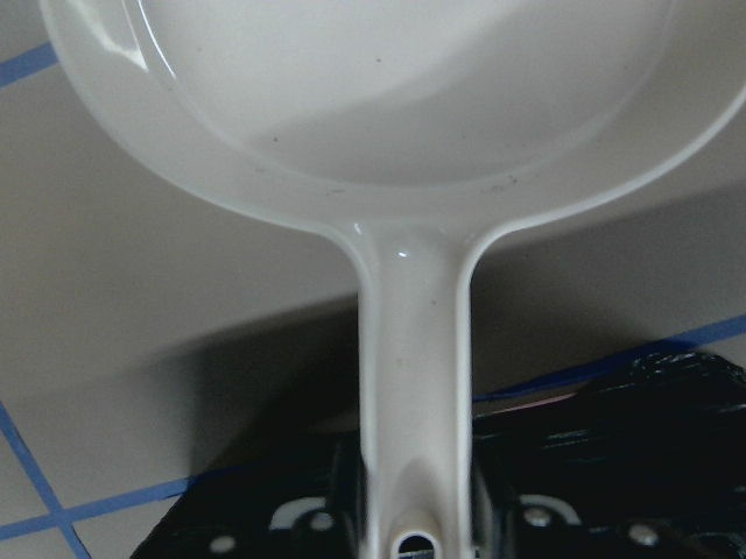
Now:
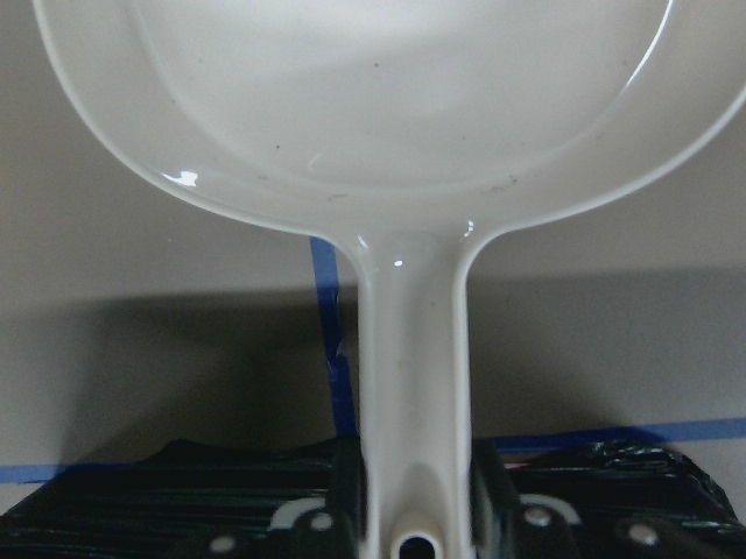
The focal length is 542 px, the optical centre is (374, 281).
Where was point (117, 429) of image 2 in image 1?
[229, 437]
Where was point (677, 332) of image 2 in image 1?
[682, 249]
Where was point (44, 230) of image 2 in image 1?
[138, 287]
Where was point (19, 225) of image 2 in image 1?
[117, 288]
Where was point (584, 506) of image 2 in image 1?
[631, 412]
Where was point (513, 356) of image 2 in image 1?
[544, 302]
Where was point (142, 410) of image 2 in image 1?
[246, 417]
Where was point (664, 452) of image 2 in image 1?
[697, 355]
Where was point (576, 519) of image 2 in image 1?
on the gripper
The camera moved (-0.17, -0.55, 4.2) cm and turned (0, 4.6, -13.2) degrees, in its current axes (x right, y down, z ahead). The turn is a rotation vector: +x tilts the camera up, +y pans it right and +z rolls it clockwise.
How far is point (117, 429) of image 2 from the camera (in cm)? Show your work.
Match in image 1: (229, 437)
Lens distortion: small
Corrected for the turn = (229, 437) rotated by (0, -4.6, 13.2) degrees = (149, 398)
Disparity in x = 149 - 117 = 32 px
Pixels from centre = 149 - 374 = -225 px
Depth = (focal length * move right - pixels from centre * move ahead) / disparity = (542 * (-0.17) - (-225) * 4.2) / 32 = (-92.14 - (-945)) / 32 = 852.86 / 32 = 26.7 cm
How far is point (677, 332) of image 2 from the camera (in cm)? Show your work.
Match in image 1: (682, 249)
Lens distortion: small
Corrected for the turn = (682, 249) rotated by (0, -4.6, 13.2) degrees = (626, 314)
Disparity in x = 626 - 677 = -51 px
Pixels from centre = 626 - 374 = 252 px
Depth = (focal length * move right - pixels from centre * move ahead) / disparity = (542 * (-0.17) - 252 * 4.2) / (-51) = (-92.14 - 1058.4) / (-51) = -1150.54 / (-51) = 22.6 cm
